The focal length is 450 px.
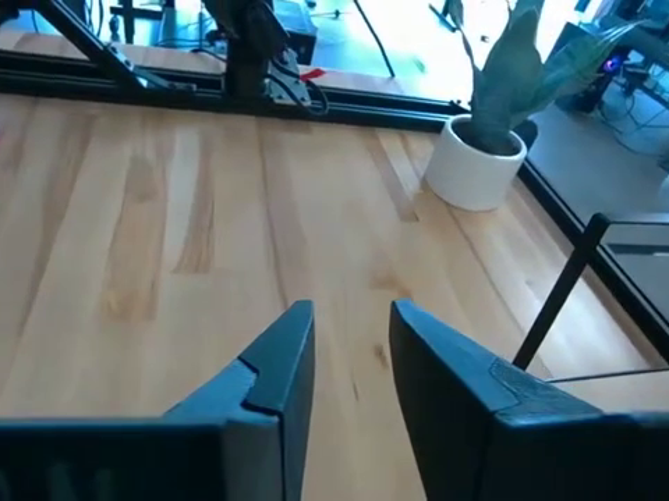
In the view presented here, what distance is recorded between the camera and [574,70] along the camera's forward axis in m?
0.448

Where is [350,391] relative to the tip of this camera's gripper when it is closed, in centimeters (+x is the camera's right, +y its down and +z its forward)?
(0.4, 8.3, 21.8)

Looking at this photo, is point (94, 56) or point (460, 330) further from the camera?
point (94, 56)

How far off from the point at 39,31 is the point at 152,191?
40.6 centimetres

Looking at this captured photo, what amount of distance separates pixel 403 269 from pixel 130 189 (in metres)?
0.274

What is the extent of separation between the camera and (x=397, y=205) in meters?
0.508

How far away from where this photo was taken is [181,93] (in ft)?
1.829

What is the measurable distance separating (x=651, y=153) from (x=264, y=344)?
351.2 centimetres

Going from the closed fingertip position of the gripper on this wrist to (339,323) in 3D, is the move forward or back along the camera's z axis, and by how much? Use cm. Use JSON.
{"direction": "forward", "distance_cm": 26.1}

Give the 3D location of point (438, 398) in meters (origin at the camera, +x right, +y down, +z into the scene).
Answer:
(0.018, 0.025, 0.078)

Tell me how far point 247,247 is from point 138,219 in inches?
4.03

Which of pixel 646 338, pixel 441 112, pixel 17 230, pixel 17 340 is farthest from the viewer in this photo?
pixel 441 112

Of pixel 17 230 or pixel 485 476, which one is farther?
pixel 17 230

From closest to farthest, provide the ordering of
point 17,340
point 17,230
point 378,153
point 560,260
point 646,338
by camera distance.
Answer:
point 17,340
point 17,230
point 646,338
point 560,260
point 378,153

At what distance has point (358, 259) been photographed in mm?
431

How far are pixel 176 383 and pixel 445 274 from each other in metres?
0.263

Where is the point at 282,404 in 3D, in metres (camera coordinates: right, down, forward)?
(-0.007, 0.021, 0.060)

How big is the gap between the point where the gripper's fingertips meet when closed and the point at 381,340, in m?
0.265

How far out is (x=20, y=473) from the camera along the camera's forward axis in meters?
0.034

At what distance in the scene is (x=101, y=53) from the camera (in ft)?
1.733

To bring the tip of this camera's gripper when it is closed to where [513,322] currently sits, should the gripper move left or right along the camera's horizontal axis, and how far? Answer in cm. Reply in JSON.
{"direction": "right", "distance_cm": 15.5}

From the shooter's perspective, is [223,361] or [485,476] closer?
[485,476]

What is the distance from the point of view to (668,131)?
3052 mm

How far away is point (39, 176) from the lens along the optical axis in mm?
420

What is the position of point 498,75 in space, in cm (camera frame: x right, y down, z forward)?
(16.6, -17.7, 46.3)

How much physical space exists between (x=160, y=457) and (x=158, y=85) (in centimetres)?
60.0

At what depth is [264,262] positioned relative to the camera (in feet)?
1.319
